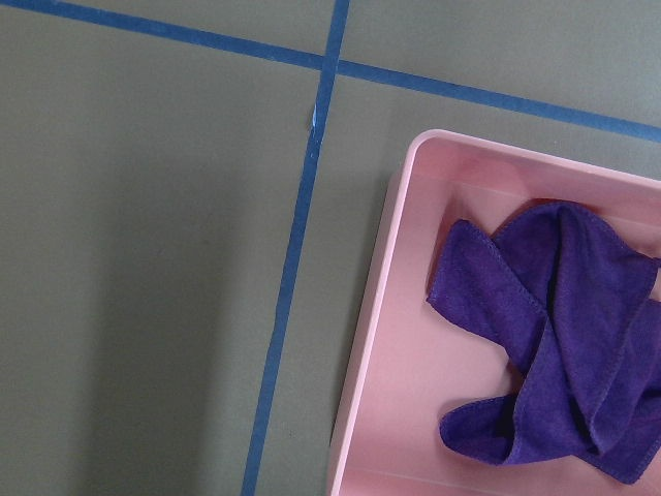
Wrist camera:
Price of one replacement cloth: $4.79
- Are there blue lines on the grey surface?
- Yes, there are.
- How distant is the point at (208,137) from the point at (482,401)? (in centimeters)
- Around 27.6 centimeters.
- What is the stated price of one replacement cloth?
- The stated price of one replacement cloth is $4.79.
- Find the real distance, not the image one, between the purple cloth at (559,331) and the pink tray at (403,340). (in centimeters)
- Around 10.9 centimeters.
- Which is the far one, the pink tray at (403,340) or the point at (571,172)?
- The pink tray at (403,340).
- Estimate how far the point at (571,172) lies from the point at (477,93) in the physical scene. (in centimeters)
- Around 11.3 centimeters.
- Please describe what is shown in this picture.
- A crumpled purple cloth lies inside a pink container on a grey surface marked with crossing blue lines.
